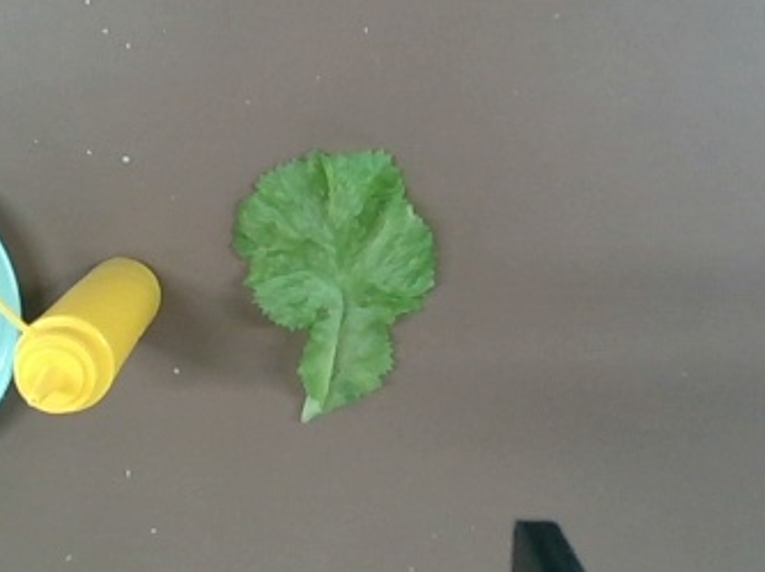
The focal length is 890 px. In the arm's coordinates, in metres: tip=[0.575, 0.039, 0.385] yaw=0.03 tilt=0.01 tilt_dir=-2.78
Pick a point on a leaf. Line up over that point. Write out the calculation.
Leaf: pixel (336, 246)
Spot straight below the gripper: (302, 241)
Offset right in the image ≈ 0.020 m
Offset up in the image ≈ -0.004 m
Image right, in the arm's axes = (cos(yaw), sin(yaw)) = (cos(0.03), sin(0.03)) = (1.000, 0.030)
Image up, in the arm's axes = (-sin(yaw), cos(yaw)) = (-0.030, 1.000)
Move = offset right × image right + offset up × image up = 0.020 × (1.000, 0.030) + (-0.004) × (-0.030, 1.000) = (0.020, -0.003) m
Target = tip + move = (0.575, 0.039) + (0.020, -0.003) = (0.595, 0.036) m
Distance to move = √(0.020² + (-0.003)²) = 0.02022 m
Already lined up (within 0.02 m)? 0.02022 ≥ 0.02, so no
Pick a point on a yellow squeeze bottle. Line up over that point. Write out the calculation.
Yellow squeeze bottle: pixel (74, 350)
Spot straight below the gripper: (302, 241)
Offset right in the image ≈ -0.101 m
Offset up in the image ≈ -0.028 m
Image right, in the arm's axes = (cos(yaw), sin(yaw)) = (cos(0.03), sin(0.03)) = (1.000, 0.030)
Image up, in the arm's axes = (-sin(yaw), cos(yaw)) = (-0.030, 1.000)
Move = offset right × image right + offset up × image up = -0.101 × (1.000, 0.030) + (-0.028) × (-0.030, 1.000) = (-0.100, -0.031) m
Target = tip + move = (0.575, 0.039) + (-0.100, -0.031) = (0.475, 0.008) m
Distance to move = √((-0.100)² + (-0.031)²) = 0.105 m
Already lined up (within 0.02 m)? 0.105 ≥ 0.02, so no
